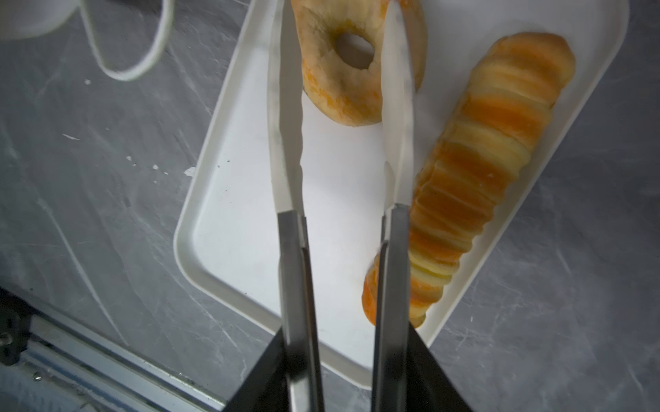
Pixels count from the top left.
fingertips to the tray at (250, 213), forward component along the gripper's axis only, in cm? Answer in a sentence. Depth-wise, along the approach, the tray at (250, 213) lies in front of the fingers by 10.7 cm.
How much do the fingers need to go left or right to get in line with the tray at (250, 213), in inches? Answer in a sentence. The left-right offset of the tray at (250, 213) with respect to the end effector is 3.0 in left.
